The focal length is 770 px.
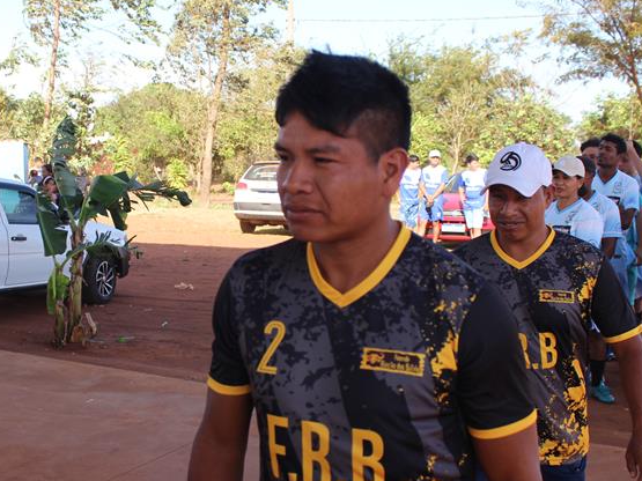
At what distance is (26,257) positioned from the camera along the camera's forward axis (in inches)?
378

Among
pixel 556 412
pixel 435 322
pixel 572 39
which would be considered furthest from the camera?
pixel 572 39

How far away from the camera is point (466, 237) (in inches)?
590

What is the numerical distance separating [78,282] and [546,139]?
20.8 m

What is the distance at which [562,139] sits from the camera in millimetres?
26072

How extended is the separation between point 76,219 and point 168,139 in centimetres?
2862

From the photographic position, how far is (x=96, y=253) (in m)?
10.3

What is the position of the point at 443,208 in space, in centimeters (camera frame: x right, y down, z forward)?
(235, -61, 1502)

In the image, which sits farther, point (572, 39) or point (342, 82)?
point (572, 39)

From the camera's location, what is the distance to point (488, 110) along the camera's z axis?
103ft

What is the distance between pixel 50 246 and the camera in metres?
8.14

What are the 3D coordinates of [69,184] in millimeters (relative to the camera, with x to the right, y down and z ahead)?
(-2641, -591, 8063)

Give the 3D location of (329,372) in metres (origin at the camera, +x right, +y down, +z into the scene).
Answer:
(0.02, 0.25, 1.46)

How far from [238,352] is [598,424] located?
490 cm

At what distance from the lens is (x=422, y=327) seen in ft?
4.72

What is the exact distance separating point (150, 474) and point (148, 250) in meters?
12.7

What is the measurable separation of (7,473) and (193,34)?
2488cm

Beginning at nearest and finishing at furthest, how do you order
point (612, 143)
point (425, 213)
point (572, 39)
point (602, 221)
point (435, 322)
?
point (435, 322)
point (602, 221)
point (612, 143)
point (425, 213)
point (572, 39)

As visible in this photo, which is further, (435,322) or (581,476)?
(581,476)

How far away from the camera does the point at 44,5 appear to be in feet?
85.4

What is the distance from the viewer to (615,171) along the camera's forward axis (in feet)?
22.9

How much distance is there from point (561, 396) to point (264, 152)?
106 feet

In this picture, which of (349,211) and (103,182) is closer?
(349,211)
